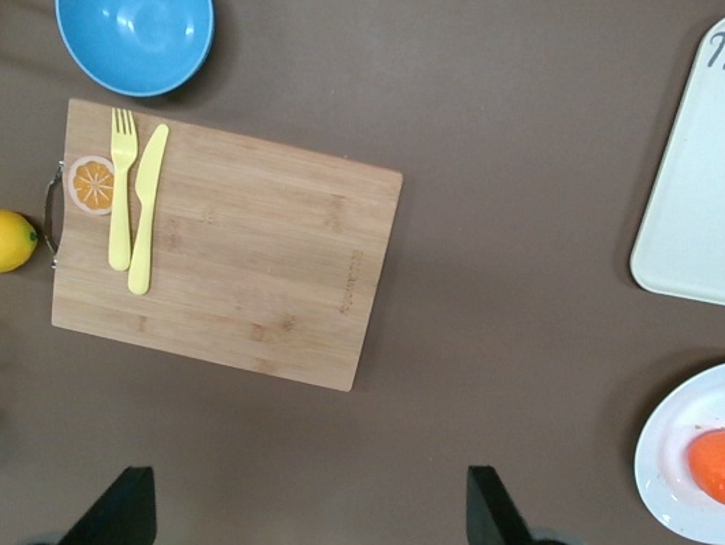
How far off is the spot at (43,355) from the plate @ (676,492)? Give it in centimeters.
about 72.9 centimeters
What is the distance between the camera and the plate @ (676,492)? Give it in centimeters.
about 60.0 centimeters
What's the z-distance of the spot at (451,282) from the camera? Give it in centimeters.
about 55.6 centimeters
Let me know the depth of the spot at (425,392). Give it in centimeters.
about 58.6 centimeters
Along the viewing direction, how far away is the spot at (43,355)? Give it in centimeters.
about 57.8 centimeters
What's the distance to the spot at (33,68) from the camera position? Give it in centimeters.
about 50.8 centimeters
